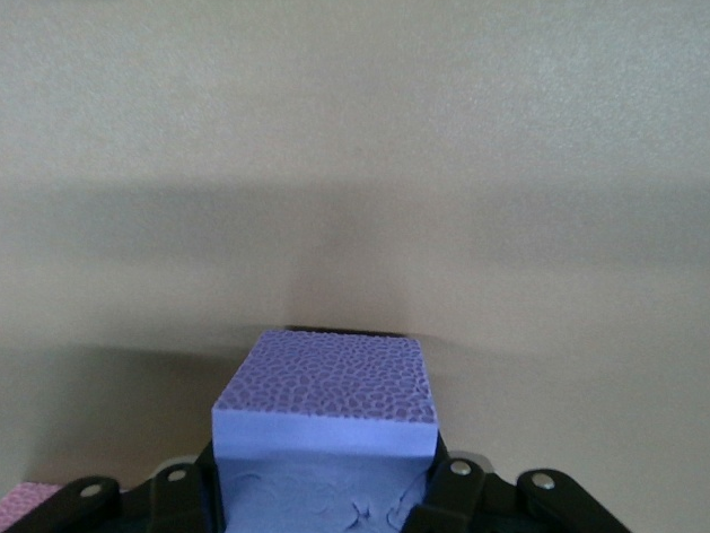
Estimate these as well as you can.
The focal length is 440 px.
- Which has more distance from the camera: the spot at pixel [603, 495] or the spot at pixel [245, 108]?
- The spot at pixel [603, 495].
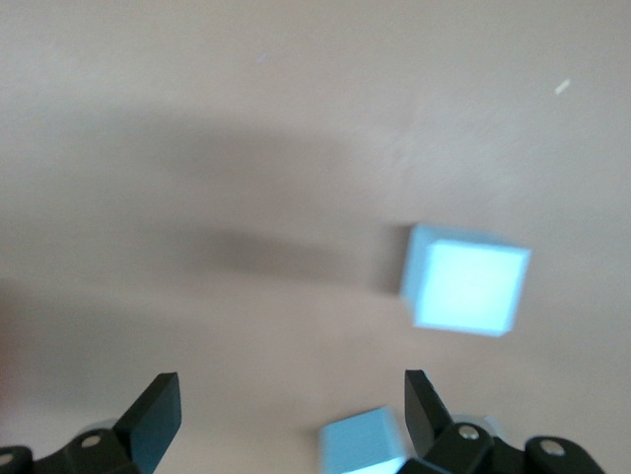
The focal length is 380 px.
- Which has more distance from the camera: the spot at pixel [307, 86] or the spot at pixel [50, 349]?
- The spot at pixel [50, 349].
